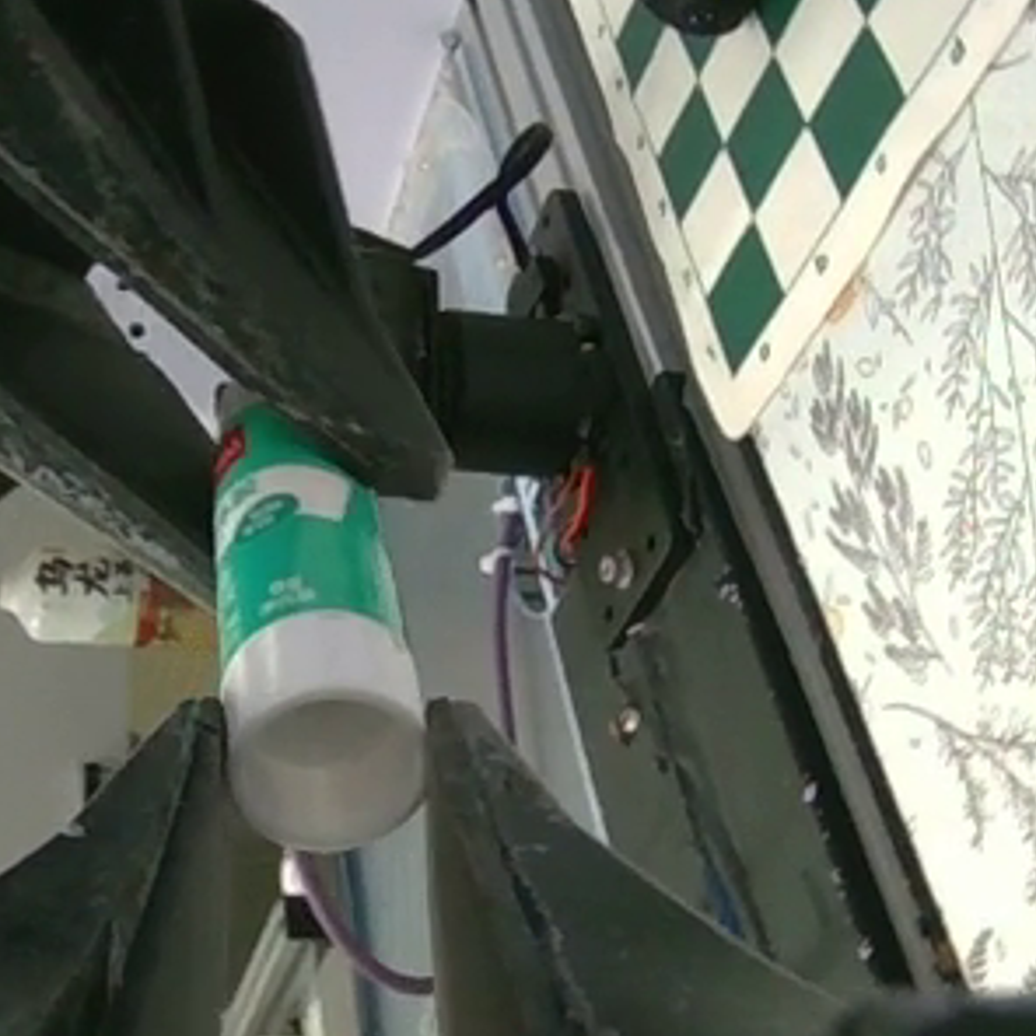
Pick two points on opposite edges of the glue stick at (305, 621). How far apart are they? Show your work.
Actual size ≈ 1.7 cm
Edge pixels: (222, 625), (400, 617)
Size in pixels = √((400 - 222)² + (625 - 617)²) = 178 px
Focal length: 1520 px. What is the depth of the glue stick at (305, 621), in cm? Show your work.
Distance from the camera = focal length × actual size / size in pixels = 1520 × 1.7 / 178 = 14.5 cm
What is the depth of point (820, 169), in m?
0.46
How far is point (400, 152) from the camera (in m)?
0.88
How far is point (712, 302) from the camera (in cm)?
51.5
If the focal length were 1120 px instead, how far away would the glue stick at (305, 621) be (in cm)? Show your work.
Distance from the camera = focal length × actual size / size in pixels = 1120 × 1.7 / 178 = 10.7 cm
